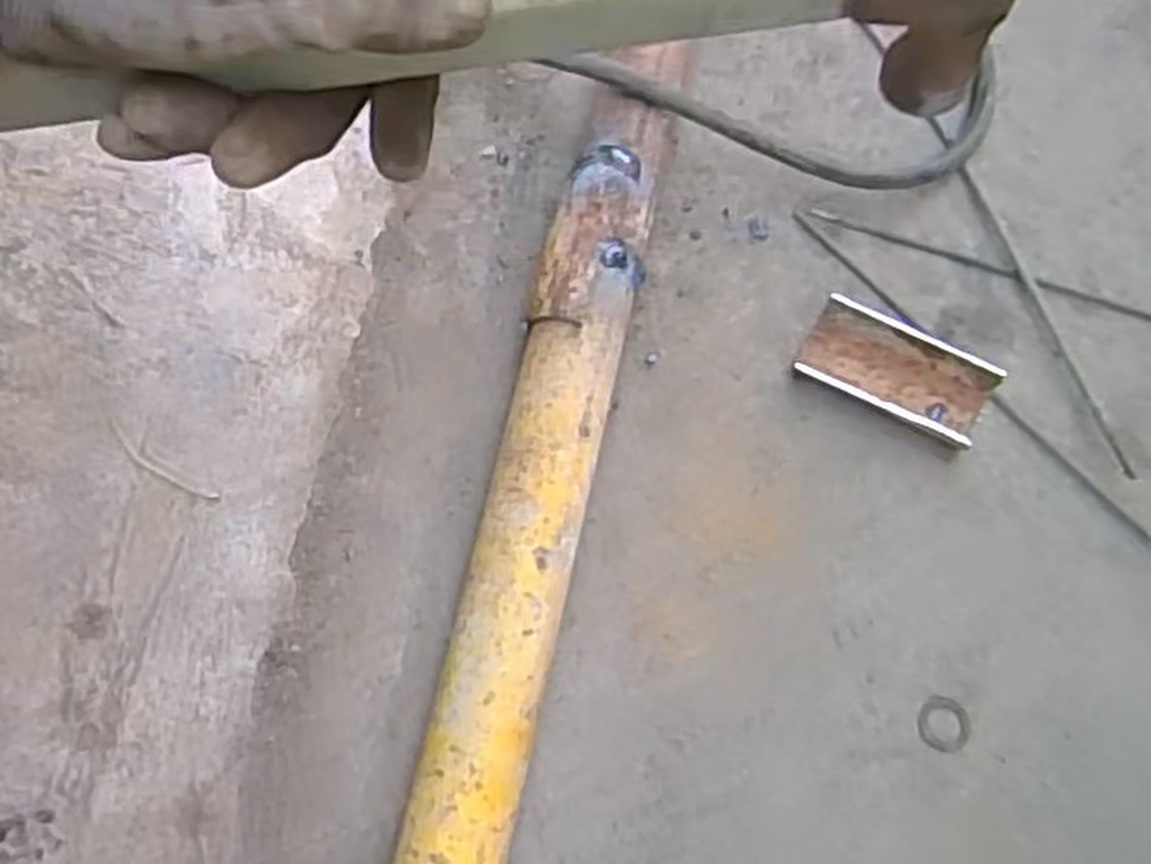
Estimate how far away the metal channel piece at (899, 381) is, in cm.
55.9
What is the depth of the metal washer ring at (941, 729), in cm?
50.8
